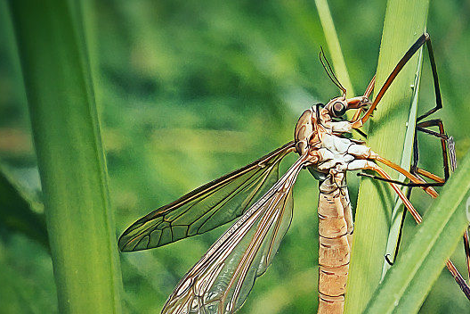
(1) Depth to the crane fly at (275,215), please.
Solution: Roughly 68 millimeters from the viewpoint.
